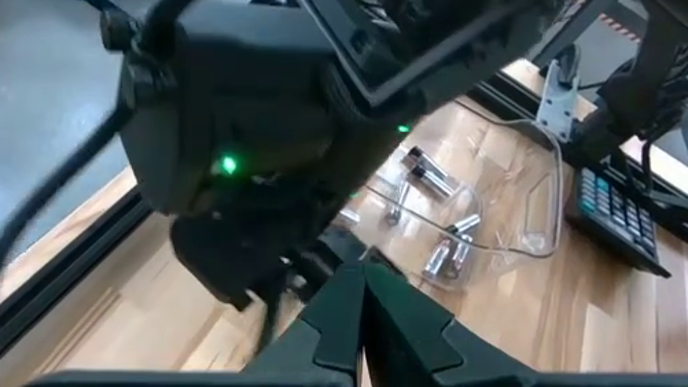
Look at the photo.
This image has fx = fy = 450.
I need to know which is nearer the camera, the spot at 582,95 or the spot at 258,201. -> The spot at 258,201
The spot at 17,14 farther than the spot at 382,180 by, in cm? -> 99.6 cm
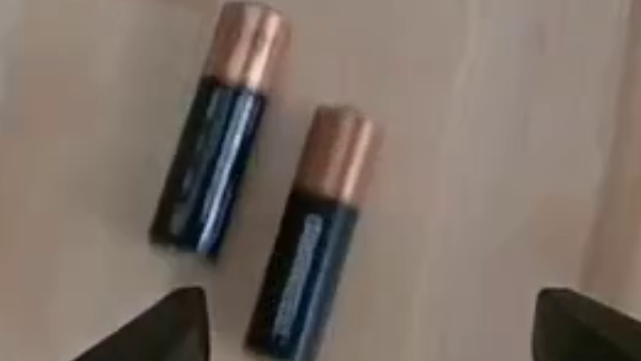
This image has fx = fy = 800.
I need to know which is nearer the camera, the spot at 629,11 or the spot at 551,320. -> The spot at 551,320
